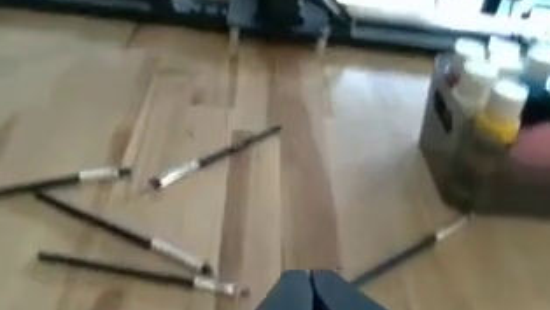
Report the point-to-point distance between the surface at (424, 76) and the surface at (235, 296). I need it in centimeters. 42.4 centimetres.
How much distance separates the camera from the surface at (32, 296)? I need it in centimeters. 34.2 centimetres.
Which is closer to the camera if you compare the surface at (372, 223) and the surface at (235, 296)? The surface at (235, 296).
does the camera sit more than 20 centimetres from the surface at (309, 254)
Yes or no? Yes.
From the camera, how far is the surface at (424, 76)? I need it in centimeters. 68.7 centimetres.
